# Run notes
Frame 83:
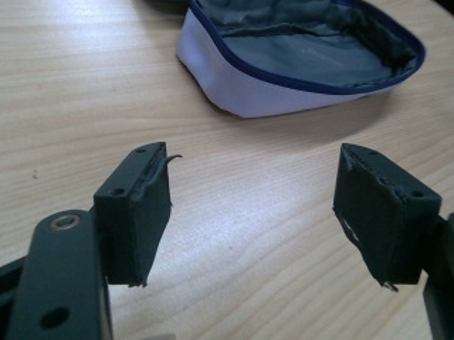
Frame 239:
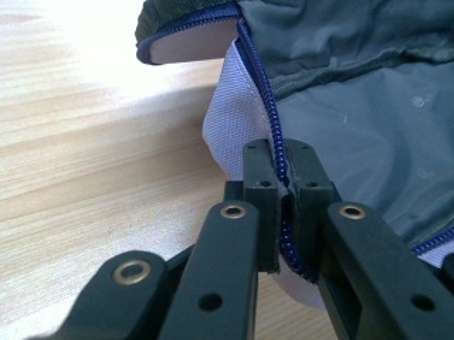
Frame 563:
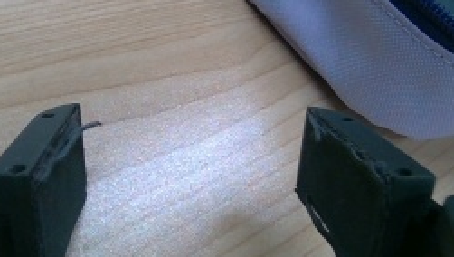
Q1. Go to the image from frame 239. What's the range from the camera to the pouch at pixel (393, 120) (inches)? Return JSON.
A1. {"answer_in": 6.9}

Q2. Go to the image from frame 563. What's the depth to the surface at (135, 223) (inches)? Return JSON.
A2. {"answer_in": 4.0}

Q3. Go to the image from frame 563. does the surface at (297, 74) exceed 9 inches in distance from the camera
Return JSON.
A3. {"answer": false}

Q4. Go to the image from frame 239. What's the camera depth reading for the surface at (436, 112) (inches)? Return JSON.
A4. {"answer_in": 7.0}

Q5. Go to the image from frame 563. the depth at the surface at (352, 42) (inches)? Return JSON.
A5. {"answer_in": 5.5}

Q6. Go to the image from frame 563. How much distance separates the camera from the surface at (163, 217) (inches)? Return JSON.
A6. {"answer_in": 4.2}

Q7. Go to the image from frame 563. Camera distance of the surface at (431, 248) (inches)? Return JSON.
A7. {"answer_in": 2.9}

